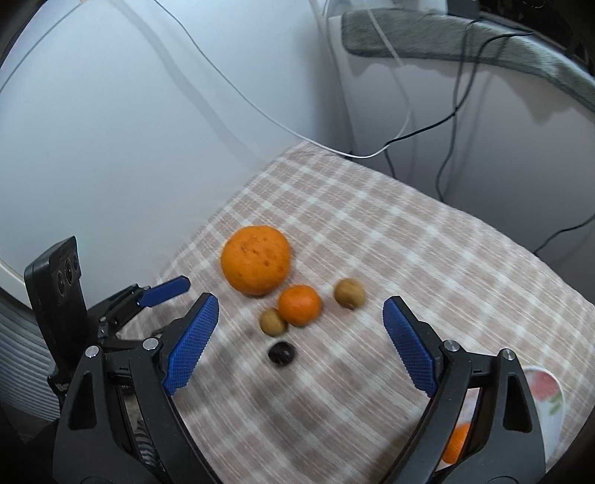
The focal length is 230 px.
Q: Calculate the distance from the spot at pixel (106, 231) to the spot at pixel (150, 159). Measure in millimetres. Format: JSON
A: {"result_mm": 115}
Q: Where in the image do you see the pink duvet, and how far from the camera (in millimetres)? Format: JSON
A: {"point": null, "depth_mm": null}
Q: i need the depth for the dark round fruit
Measure in millimetres. Format: JSON
A: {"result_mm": 185}
Q: Is it the spot at pixel (208, 350) or the spot at pixel (334, 414) that's farther from the camera? Format: JSON
A: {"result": "spot at pixel (208, 350)"}
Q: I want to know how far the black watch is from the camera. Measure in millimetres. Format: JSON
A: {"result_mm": null}
